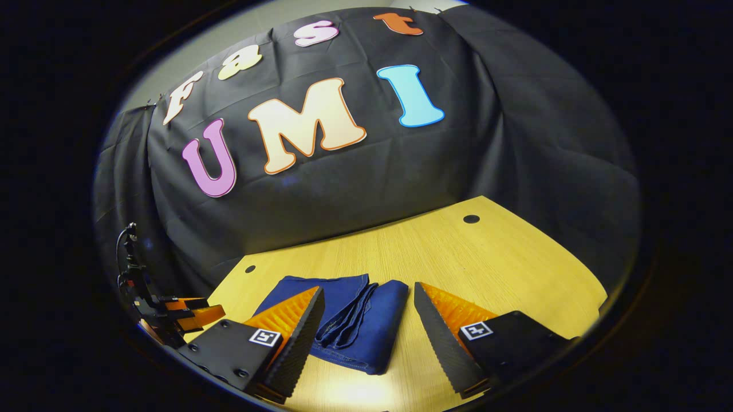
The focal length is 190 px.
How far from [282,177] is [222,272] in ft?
2.209

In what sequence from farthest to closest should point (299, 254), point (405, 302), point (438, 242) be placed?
1. point (299, 254)
2. point (438, 242)
3. point (405, 302)

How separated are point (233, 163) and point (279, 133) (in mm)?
226

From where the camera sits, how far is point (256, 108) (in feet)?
1.601

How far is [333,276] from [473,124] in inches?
30.53

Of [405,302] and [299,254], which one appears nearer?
[405,302]

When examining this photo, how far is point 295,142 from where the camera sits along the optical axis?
0.559 metres

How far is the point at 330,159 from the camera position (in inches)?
23.16

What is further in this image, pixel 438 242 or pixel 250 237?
pixel 250 237

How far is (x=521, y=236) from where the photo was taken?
33.3cm

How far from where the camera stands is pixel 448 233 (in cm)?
48.2

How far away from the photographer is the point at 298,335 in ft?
0.240

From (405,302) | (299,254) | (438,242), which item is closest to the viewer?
(405,302)

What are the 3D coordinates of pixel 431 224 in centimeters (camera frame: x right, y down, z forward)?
(20.5, 5.3, 56.6)

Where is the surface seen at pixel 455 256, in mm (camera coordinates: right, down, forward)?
(204, 122, 382)

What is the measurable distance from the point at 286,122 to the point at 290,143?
90 millimetres

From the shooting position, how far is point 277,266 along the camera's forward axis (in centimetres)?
58.2

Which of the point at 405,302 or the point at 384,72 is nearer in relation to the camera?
the point at 405,302

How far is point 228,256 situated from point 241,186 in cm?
40.0

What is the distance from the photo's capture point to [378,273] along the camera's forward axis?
425mm

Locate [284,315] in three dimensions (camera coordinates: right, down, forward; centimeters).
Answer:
(-5.4, 7.7, 9.4)

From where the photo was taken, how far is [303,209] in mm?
645

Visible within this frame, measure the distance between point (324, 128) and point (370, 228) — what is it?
435mm
